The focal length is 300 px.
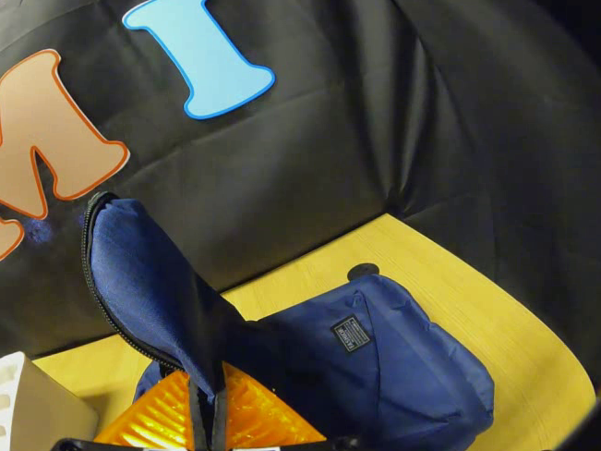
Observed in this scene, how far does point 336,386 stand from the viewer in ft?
0.834

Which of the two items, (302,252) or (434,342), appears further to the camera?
(302,252)

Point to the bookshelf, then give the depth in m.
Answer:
[14, 410], 0.156 m

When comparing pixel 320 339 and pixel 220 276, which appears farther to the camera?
pixel 220 276

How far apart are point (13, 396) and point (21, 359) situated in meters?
0.076

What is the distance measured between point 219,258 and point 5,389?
18.72 inches

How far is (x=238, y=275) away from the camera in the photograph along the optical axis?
1.884 feet

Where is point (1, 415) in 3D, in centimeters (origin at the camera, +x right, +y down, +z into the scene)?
(-39.1, 31.5, 15.8)

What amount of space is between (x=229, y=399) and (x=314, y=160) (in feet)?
1.592

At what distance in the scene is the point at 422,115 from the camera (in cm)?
57.6

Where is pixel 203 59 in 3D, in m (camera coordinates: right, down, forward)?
(-0.127, -0.299, 0.378)

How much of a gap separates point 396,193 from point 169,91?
51.4 centimetres

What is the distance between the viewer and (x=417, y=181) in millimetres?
653

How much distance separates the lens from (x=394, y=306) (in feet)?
1.046

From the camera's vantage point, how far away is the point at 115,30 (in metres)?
0.299

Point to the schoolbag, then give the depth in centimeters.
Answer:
(388, 373), 25.4 centimeters

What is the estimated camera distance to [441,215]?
0.727m

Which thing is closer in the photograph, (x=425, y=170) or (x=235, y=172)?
(x=235, y=172)

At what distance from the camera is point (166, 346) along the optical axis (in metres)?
0.101
